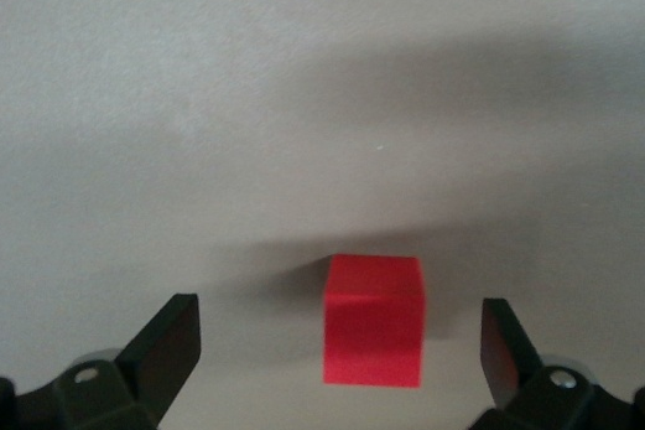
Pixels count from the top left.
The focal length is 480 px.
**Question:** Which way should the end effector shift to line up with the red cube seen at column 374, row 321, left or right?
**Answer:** Right

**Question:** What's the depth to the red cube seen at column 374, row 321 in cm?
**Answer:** 15.7 cm

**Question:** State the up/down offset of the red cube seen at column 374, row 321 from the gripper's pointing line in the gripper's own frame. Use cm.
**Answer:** 0.6 cm up

